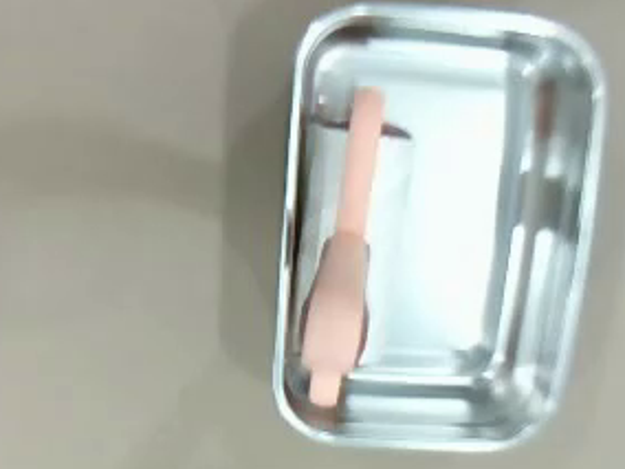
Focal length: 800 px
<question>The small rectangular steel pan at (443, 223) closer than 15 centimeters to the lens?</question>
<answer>no</answer>
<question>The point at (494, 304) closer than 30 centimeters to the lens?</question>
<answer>no</answer>
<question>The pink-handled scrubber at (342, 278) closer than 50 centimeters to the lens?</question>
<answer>yes</answer>
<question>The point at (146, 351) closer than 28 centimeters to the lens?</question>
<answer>no</answer>
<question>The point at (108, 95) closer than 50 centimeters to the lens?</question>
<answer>yes</answer>
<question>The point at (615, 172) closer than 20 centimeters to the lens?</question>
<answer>no</answer>
